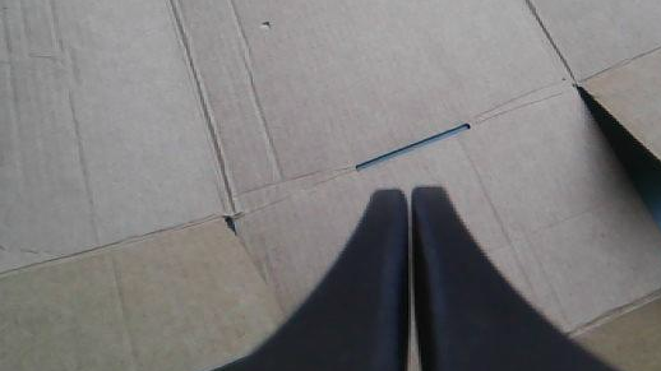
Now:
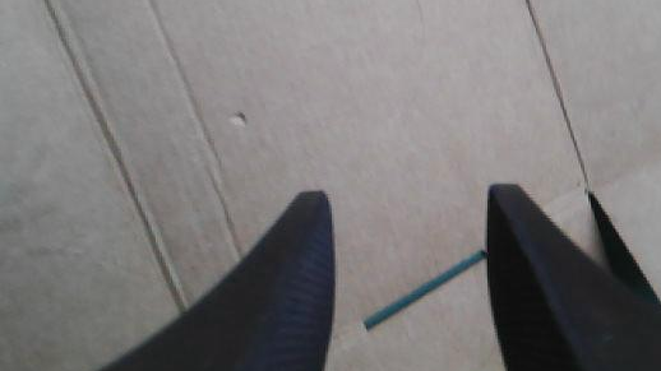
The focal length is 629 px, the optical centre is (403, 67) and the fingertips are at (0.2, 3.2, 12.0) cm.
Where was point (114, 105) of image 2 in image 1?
[188, 16]
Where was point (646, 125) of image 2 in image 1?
[625, 26]
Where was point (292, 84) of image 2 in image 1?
[304, 6]
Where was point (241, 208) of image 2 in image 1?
[262, 79]
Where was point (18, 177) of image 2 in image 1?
[123, 45]
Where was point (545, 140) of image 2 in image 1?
[524, 45]
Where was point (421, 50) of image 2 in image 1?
out of view
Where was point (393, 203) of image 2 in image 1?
[381, 82]
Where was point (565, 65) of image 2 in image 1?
out of view
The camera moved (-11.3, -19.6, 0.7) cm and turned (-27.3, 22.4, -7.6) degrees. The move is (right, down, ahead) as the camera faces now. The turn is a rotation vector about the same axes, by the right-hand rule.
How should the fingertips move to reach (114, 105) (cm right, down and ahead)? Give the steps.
In image 1: (188, 16)
Lens distortion: small
Corrected for the turn = (188, 16) rotated by (27.3, -22.4, 7.6) degrees = (-211, -471)
Parallax in y = -471 - 105 = -576 px
Pixels from centre = -471 - 67 = -538 px
Depth = (focal length * move down - pixels from centre * move ahead) / parallax = (629 * (-19.6) - (-538) * 0.7) / (-576) = (-12328.4 - (-376.6)) / (-576) = -11951.8 / (-576) = 20.7 cm
Right of the camera = (x - centre x) * depth / focal length = (114 - 403) * 20.7 / 629 = -9.5 cm
Down from the camera = (y - centre y) * depth / focal length = (105 - 67) * 20.7 / 629 = 1.3 cm
Offset = (right, down, depth) - fingertips = (-9.5, 1.3, 20.7) - (0.2, 3.2, 12.0) = (-9.7, -1.9, 8.7) cm
Would closing now pinch that exact spot? no
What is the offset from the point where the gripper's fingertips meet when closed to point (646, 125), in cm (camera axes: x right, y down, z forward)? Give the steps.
In image 1: (625, 26)
Lens distortion: small
Corrected for the turn = (625, 26) rotated by (27.3, -22.4, 7.6) degrees = (405, -283)
Parallax in y = -283 - 125 = -408 px
Pixels from centre = -283 - 67 = -350 px
Depth = (focal length * move down - pixels from centre * move ahead) / parallax = (629 * (-19.6) - (-350) * 0.7) / (-408) = (-12328.4 - (-245)) / (-408) = -12083.4 / (-408) = 29.6 cm
Right of the camera = (x - centre x) * depth / focal length = (646 - 403) * 29.6 / 629 = 11.4 cm
Down from the camera = (y - centre y) * depth / focal length = (125 - 67) * 29.6 / 629 = 2.7 cm
Offset = (right, down, depth) - fingertips = (11.4, 2.7, 29.6) - (0.2, 3.2, 12.0) = (11.2, -0.5, 17.6) cm
Would closing now pinch that exact spot? no
